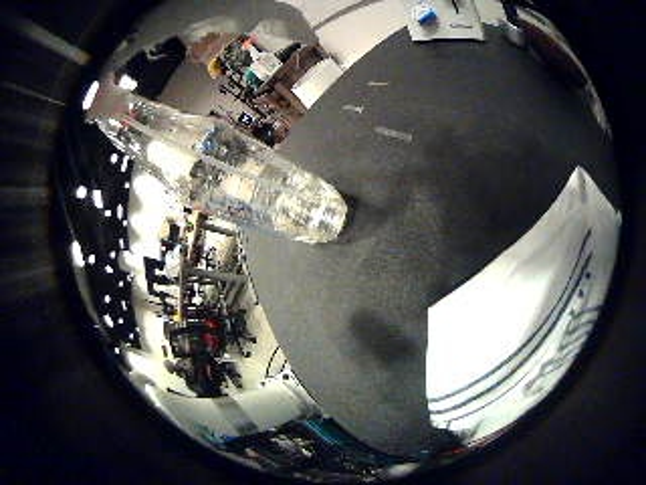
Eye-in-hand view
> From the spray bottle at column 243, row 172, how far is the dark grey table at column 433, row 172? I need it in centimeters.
14.1 cm or so.
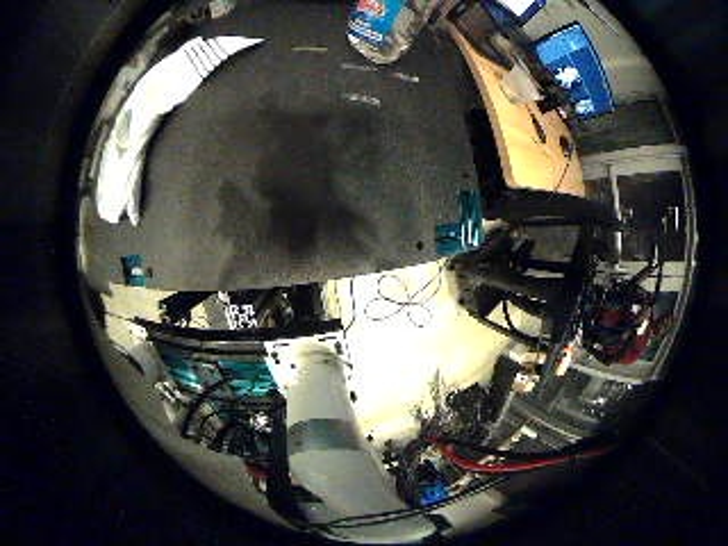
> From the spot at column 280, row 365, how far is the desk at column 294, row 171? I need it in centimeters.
29.4 cm or so.
